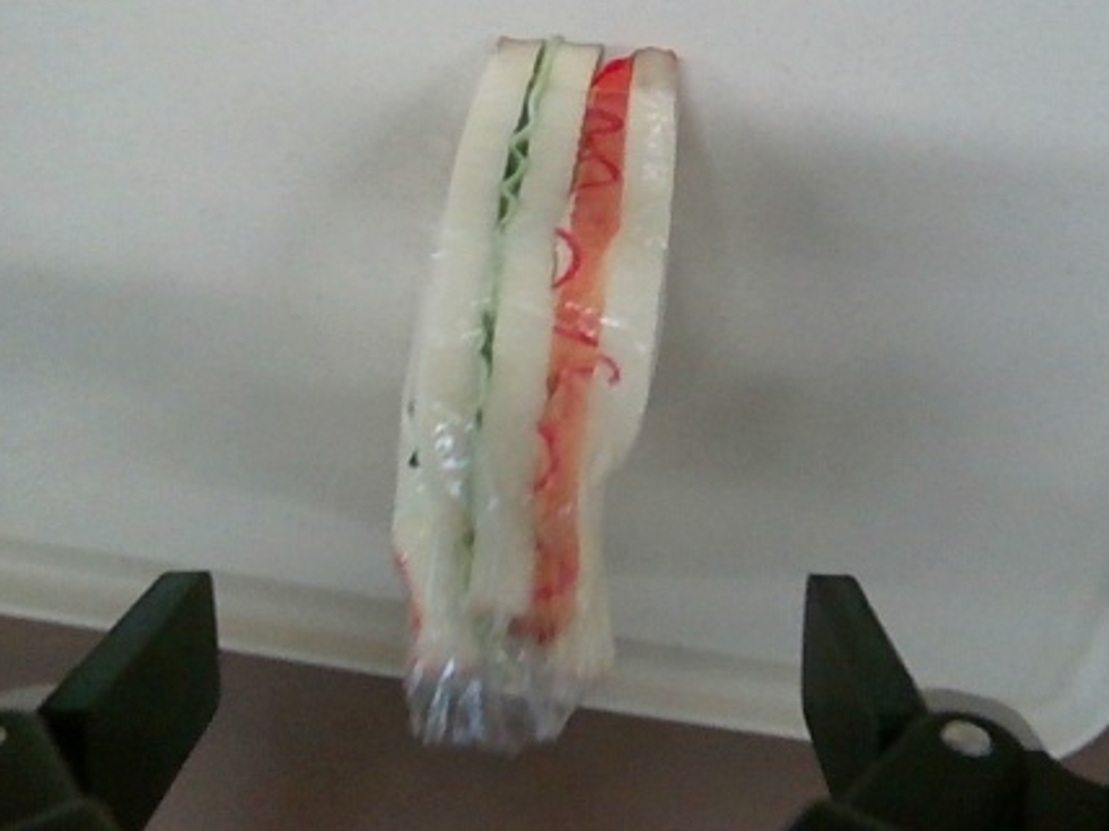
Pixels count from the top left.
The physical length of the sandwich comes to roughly 6.3 inches.
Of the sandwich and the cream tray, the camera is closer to the sandwich.
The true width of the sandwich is 1.9 inches.
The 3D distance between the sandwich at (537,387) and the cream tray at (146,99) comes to 5.5 inches.
